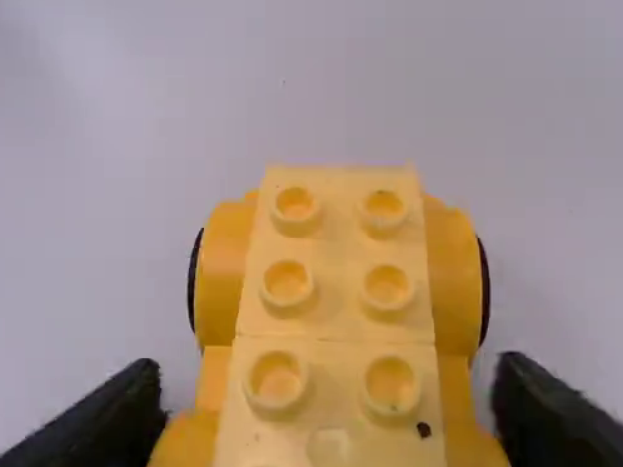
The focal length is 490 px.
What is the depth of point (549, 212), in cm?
14.2
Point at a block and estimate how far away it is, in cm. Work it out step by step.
Position in the image: (327, 420)
Endpoints: (222, 417), (440, 417)
Size in pixels = 440 - 222 = 218 px
Physical size ≈ 3.0 cm
Depth = focal length · physical size / size in pixels = 490 · 3.0 / 218 = 6.7 cm
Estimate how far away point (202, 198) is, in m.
0.146
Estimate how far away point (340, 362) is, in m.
0.072
